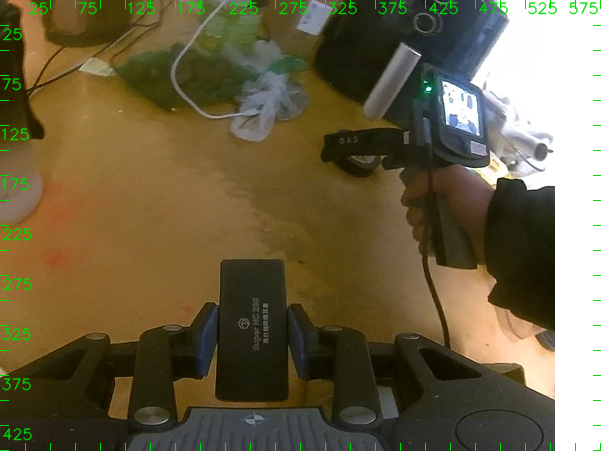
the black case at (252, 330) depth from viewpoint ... 13.0 cm
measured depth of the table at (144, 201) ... 32.0 cm
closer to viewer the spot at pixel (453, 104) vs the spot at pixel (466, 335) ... the spot at pixel (453, 104)
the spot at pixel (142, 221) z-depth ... 30.8 cm
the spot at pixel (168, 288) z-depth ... 28.4 cm
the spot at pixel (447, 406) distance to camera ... 6.0 cm
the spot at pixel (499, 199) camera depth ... 25.0 cm
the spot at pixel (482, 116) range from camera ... 29.2 cm
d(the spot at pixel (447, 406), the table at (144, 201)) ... 31.3 cm
